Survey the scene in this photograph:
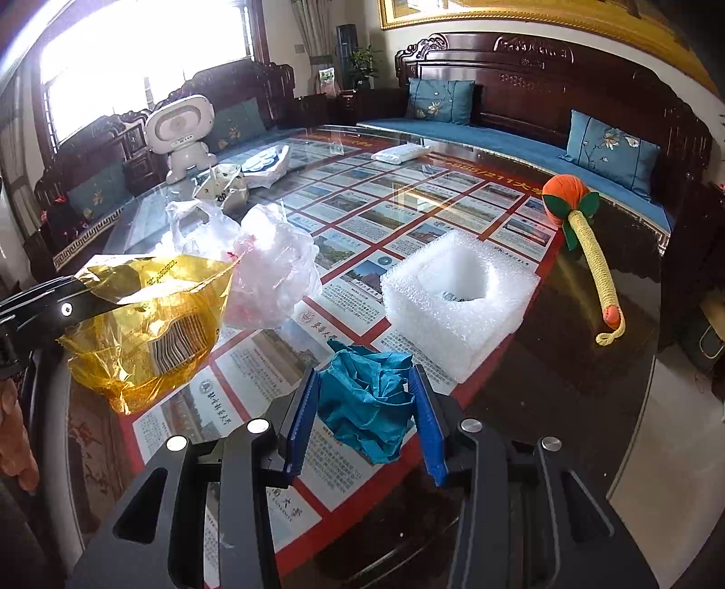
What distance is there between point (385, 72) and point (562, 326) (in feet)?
7.75

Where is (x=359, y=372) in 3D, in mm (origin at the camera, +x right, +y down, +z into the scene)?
(-1, 29, 117)

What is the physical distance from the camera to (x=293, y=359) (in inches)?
8.20

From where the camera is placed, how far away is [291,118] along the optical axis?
1590 mm

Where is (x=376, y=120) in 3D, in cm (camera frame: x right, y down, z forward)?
(10.4, -120.1, 152.9)

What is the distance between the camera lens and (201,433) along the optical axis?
0.17 metres

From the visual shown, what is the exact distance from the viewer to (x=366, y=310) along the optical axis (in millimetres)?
239

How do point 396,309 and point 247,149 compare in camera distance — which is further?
point 247,149

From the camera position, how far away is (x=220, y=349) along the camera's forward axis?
221mm

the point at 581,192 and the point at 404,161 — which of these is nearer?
the point at 581,192

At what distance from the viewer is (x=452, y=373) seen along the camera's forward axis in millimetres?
178

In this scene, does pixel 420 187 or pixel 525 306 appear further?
pixel 420 187

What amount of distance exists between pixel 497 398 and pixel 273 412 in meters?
0.15

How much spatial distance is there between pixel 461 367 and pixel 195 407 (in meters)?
0.20

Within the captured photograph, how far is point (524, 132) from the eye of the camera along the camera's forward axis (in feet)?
3.77

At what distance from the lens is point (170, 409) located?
7.03 inches

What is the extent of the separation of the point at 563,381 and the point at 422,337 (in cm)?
12.1

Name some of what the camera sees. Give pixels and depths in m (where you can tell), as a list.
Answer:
- crumpled teal wad (368, 403): 0.100 m
- glass table (566, 385)
- clear plastic bag (272, 277)
- white foam block (456, 299)
- orange knitted toy (583, 234): 0.244 m
